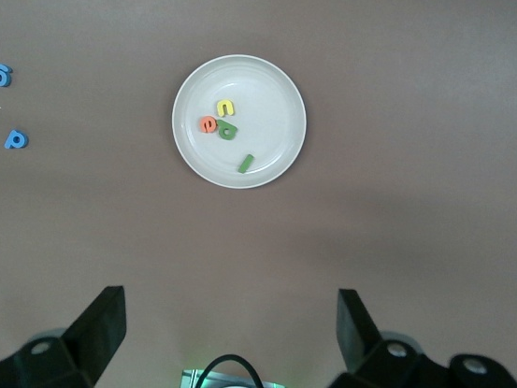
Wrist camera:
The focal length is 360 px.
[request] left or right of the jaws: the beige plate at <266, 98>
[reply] Right
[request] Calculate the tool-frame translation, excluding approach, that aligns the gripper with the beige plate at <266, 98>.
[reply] Right: 2.7 cm and up: 11.5 cm
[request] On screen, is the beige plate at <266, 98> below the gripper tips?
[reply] No
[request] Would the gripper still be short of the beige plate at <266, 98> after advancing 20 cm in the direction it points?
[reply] Yes
